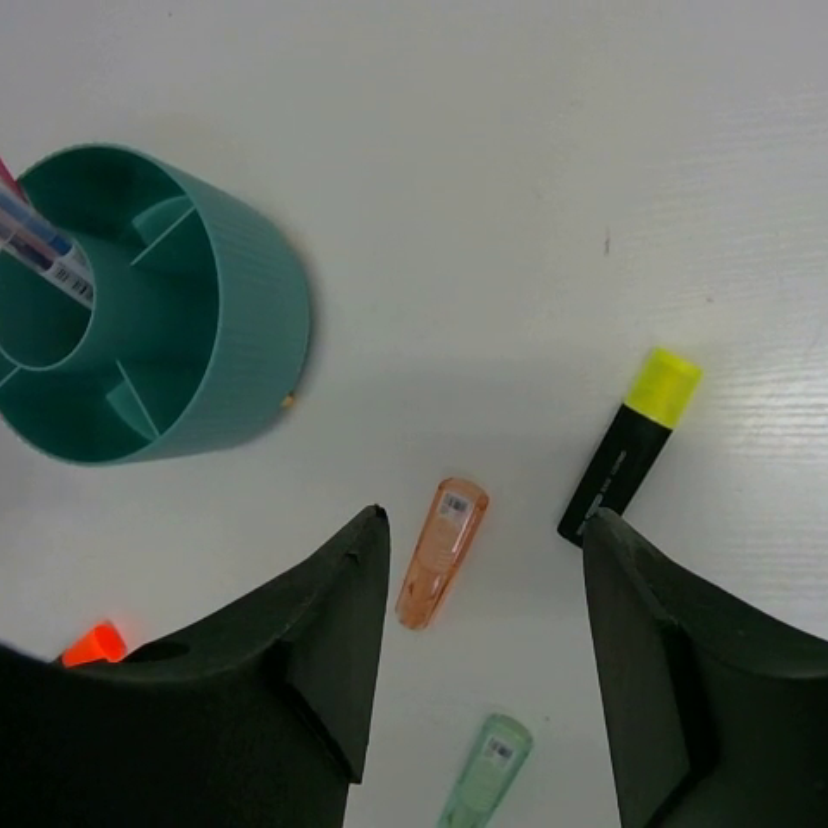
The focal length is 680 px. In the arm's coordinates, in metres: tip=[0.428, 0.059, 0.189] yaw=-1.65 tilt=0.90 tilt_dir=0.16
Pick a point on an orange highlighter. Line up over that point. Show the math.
Orange highlighter: at (457, 509)
Going straight down, the gripper lands at: (601, 472)
Offset right in the image ≈ -0.075 m
Offset up in the image ≈ -0.021 m
Image right, in the arm's axes = (cos(yaw), sin(yaw)) = (cos(-1.65), sin(-1.65)) = (-0.079, -0.997)
Image up, in the arm's axes = (-sin(yaw), cos(yaw)) = (0.997, -0.079)
Move = offset right × image right + offset up × image up = -0.075 × (-0.079, -0.997) + (-0.021) × (0.997, -0.079) = (-0.015, 0.076) m
Target = tip + move = (0.428, 0.059) + (-0.015, 0.076) = (0.413, 0.135) m
Distance to move = √((-0.015)² + 0.076²) = 0.077 m
Lined up to begin with (within 0.02 m)? 0.077 ≥ 0.02, so no
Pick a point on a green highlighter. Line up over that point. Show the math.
Green highlighter: at (504, 746)
Going straight down, the gripper lands at: (601, 472)
Offset right in the image ≈ -0.052 m
Offset up in the image ≈ -0.143 m
Image right, in the arm's axes = (cos(yaw), sin(yaw)) = (cos(-1.65), sin(-1.65)) = (-0.079, -0.997)
Image up, in the arm's axes = (-sin(yaw), cos(yaw)) = (0.997, -0.079)
Move = offset right × image right + offset up × image up = -0.052 × (-0.079, -0.997) + (-0.143) × (0.997, -0.079) = (-0.138, 0.063) m
Target = tip + move = (0.428, 0.059) + (-0.138, 0.063) = (0.290, 0.122) m
Distance to move = √((-0.138)² + 0.063²) = 0.152 m
Lined up to begin with (within 0.02 m)? 0.152 ≥ 0.02, so no
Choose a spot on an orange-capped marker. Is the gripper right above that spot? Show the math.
Orange-capped marker: at (100, 646)
Going straight down, the gripper lands at: (601, 472)
Offset right in the image ≈ -0.306 m
Offset up in the image ≈ -0.111 m
Image right, in the arm's axes = (cos(yaw), sin(yaw)) = (cos(-1.65), sin(-1.65)) = (-0.079, -0.997)
Image up, in the arm's axes = (-sin(yaw), cos(yaw)) = (0.997, -0.079)
Move = offset right × image right + offset up × image up = -0.306 × (-0.079, -0.997) + (-0.111) × (0.997, -0.079) = (-0.086, 0.314) m
Target = tip + move = (0.428, 0.059) + (-0.086, 0.314) = (0.342, 0.373) m
Distance to move = √((-0.086)² + 0.314²) = 0.326 m
Lined up (within 0.02 m)? 0.326 ≥ 0.02, so no
